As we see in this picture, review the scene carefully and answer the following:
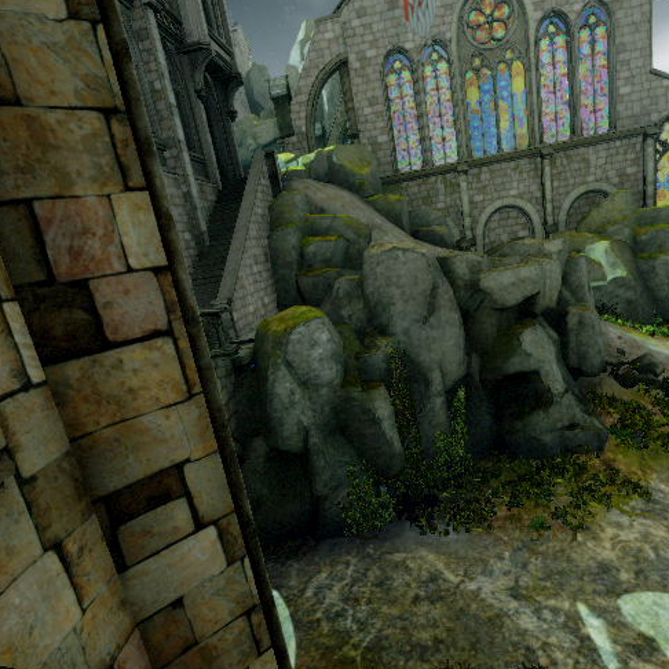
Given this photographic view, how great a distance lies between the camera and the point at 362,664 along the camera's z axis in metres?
8.75

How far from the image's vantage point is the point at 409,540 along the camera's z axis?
12755mm

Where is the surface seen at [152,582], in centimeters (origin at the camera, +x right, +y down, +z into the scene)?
(-125, 172, 301)

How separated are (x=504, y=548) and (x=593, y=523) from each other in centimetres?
259

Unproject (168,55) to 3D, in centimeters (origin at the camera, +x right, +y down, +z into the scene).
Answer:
(-686, -1158, 1940)

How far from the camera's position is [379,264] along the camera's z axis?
576 inches

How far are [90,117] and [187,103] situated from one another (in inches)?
797

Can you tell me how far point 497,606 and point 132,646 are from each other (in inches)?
380

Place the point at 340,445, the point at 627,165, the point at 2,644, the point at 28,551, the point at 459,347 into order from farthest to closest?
the point at 627,165
the point at 459,347
the point at 340,445
the point at 28,551
the point at 2,644

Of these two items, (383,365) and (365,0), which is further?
(365,0)

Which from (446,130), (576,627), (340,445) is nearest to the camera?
(576,627)

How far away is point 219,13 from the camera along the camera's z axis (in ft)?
75.0

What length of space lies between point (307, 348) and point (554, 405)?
8.53m

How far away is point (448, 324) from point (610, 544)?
7.72m

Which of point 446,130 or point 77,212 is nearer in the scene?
point 77,212

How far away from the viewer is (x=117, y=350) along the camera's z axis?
282cm

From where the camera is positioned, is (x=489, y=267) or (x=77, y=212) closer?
(x=77, y=212)

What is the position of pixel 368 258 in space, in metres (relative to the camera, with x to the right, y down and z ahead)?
(1.20, -2.58, 15.26)

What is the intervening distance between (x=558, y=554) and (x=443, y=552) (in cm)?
298

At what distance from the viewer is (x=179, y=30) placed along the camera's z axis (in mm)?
19733

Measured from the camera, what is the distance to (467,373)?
1540 cm

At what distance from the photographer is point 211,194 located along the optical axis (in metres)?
20.6

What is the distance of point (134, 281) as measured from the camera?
286cm
